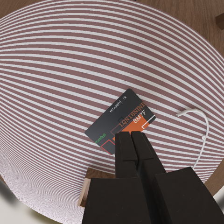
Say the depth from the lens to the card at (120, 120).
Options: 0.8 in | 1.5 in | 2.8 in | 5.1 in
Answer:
5.1 in
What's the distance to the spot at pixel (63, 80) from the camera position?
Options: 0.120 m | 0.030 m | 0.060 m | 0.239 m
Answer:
0.120 m
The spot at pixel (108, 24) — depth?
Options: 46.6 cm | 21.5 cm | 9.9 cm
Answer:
9.9 cm
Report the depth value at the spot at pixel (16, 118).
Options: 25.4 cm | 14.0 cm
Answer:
14.0 cm
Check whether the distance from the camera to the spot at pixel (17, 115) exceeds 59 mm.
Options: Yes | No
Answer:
Yes
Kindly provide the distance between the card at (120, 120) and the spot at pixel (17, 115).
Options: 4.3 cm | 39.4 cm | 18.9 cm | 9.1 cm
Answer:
18.9 cm
